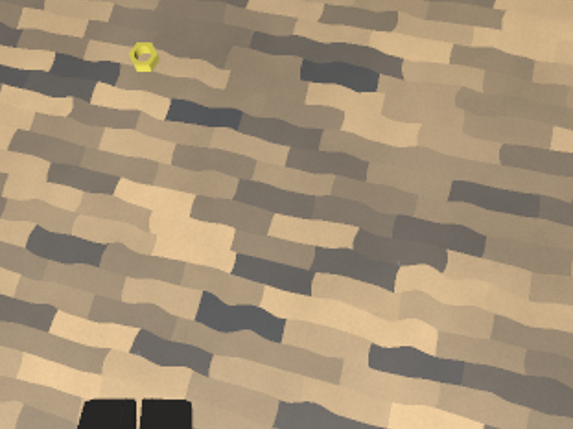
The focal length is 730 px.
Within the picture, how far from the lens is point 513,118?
0.26m

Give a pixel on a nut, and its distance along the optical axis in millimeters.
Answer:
(139,52), 270 millimeters

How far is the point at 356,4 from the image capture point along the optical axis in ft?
0.91

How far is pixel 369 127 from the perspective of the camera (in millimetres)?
262

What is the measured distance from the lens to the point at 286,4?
0.28 metres

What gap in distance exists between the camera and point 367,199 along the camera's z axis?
25.4 cm

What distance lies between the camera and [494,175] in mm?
256

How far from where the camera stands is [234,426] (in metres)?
0.23

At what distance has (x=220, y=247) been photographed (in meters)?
0.25

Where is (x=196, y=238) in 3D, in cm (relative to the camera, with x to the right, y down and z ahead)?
(-3.1, 0.8, 25.1)
